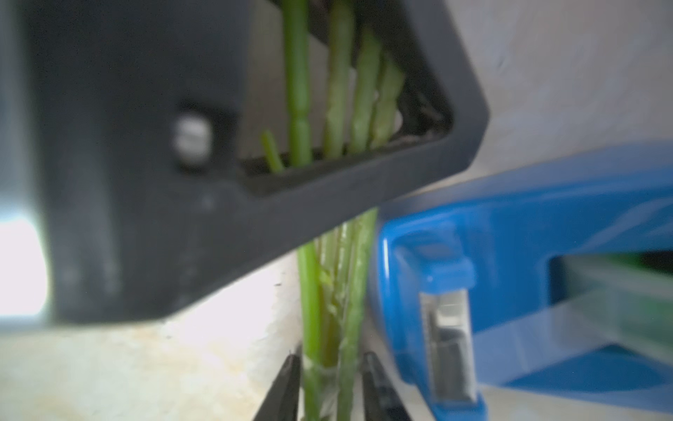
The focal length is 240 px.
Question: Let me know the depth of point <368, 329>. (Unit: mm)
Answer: 91 mm.

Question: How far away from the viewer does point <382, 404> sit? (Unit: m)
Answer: 0.067 m.

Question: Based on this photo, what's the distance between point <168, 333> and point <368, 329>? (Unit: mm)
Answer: 78 mm.

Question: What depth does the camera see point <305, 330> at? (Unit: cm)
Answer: 8.0 cm.

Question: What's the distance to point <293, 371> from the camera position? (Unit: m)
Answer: 0.084 m.

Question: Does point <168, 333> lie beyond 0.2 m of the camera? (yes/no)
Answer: No.

